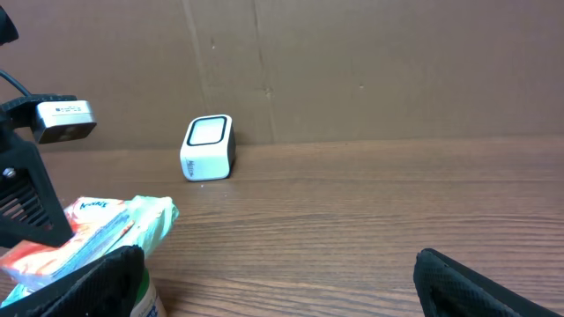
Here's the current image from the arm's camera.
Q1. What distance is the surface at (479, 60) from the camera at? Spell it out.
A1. Fifty centimetres.

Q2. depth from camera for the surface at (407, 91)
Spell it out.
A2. Fifty-five centimetres.

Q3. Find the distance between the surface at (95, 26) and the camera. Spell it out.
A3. Sixty-two centimetres.

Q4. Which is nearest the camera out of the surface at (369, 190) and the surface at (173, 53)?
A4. The surface at (369, 190).

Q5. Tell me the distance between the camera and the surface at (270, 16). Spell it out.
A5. Fifty-four centimetres.

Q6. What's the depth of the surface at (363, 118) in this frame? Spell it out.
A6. Fifty-nine centimetres.

